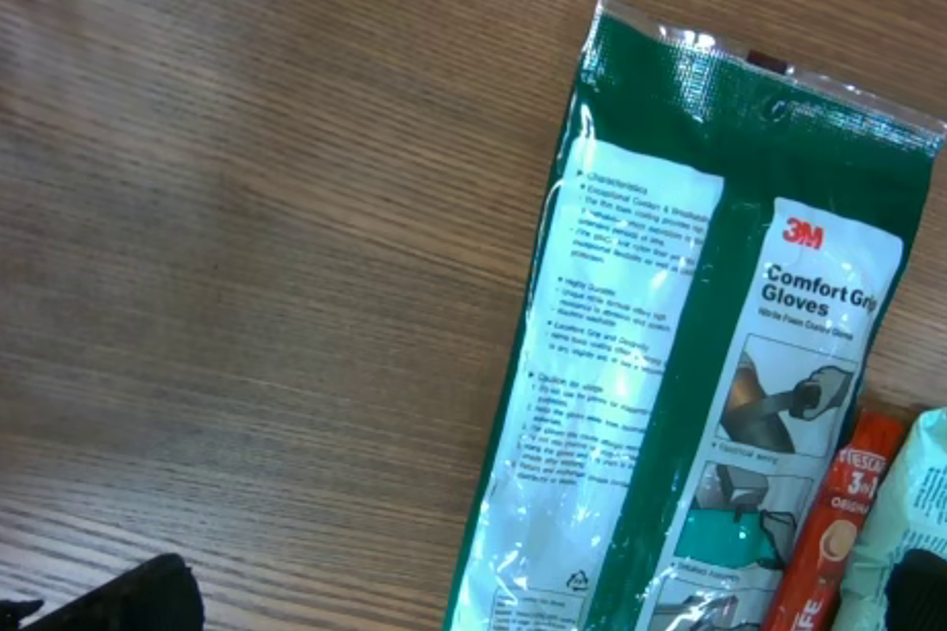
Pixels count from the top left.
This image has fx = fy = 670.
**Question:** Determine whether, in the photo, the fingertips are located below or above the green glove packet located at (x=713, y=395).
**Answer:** below

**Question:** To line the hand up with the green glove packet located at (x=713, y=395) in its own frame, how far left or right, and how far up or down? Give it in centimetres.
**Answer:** right: 5.8, down: 4.3

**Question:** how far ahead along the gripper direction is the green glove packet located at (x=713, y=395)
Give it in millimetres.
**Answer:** 133

